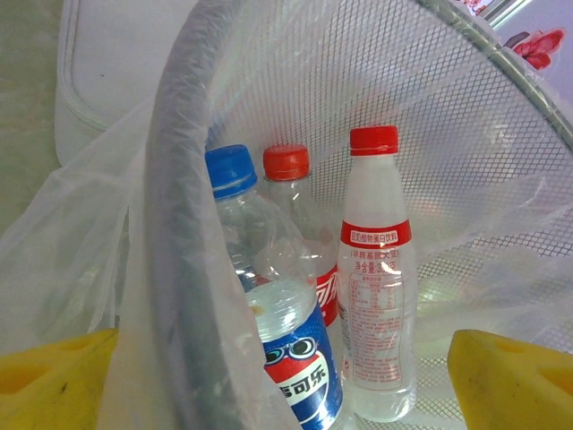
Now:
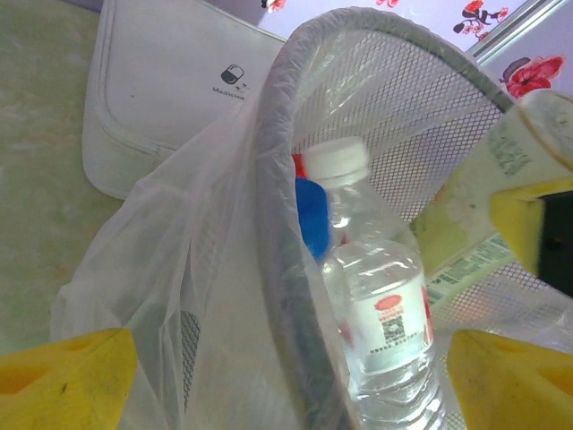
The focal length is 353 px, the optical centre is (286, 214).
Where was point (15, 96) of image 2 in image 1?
out of view
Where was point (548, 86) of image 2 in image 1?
[547, 62]
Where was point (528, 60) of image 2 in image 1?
[527, 35]
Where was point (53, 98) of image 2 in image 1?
[21, 82]
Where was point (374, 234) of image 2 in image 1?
moved
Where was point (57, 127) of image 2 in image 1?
[27, 112]
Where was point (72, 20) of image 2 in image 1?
out of view
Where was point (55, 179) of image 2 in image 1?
[24, 166]
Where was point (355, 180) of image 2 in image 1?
moved
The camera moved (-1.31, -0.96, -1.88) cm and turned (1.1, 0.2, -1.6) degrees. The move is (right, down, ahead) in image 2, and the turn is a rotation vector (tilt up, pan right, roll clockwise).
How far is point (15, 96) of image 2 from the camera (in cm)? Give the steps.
Match in image 1: out of view, so can't triangulate
Depth by eye ≈ 33.0 cm
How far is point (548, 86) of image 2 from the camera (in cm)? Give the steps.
Match in image 1: (547, 62)
Lens distortion: small
Without the rotation = (547, 62) rotated by (-1.1, -0.2, 1.6) degrees = (547, 78)
Shift in y = 78 - 86 = -8 px, too small to triangulate
Depth by eye ≈ 62.3 cm
